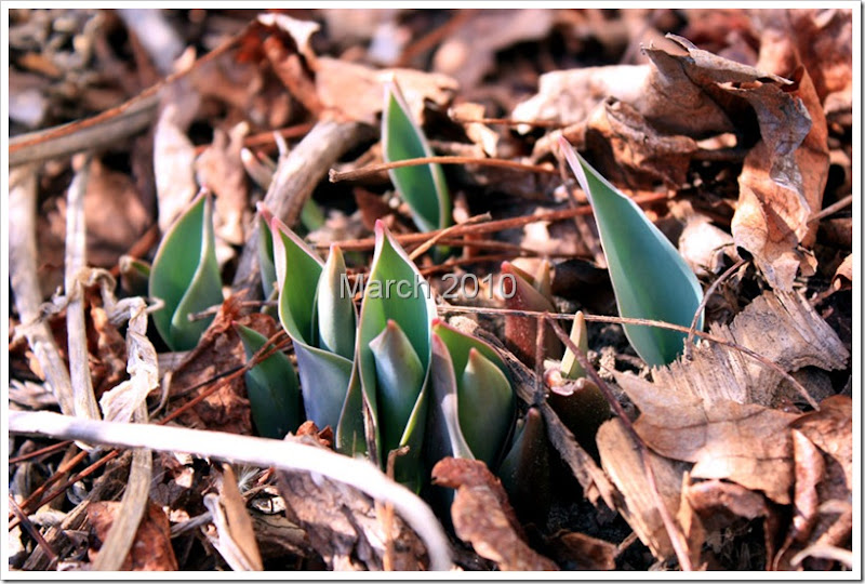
Can u tell how long the thin brown stick at column 642, row 322 is
Answer:
12.1 cm
Give an estimate of the overall length of the dry brown leaf at column 782, row 161.
Answer:
9.5 cm
Measure the width of the cluster of tulip shoots from the image.
Answer:
16.8 cm
closer to camera: the dry brown leaf at column 782, row 161 or the cluster of tulip shoots?
Answer:
The cluster of tulip shoots
gripper aperture needed for the thin brown stick at column 642, row 322?
Answer:
0.2 cm
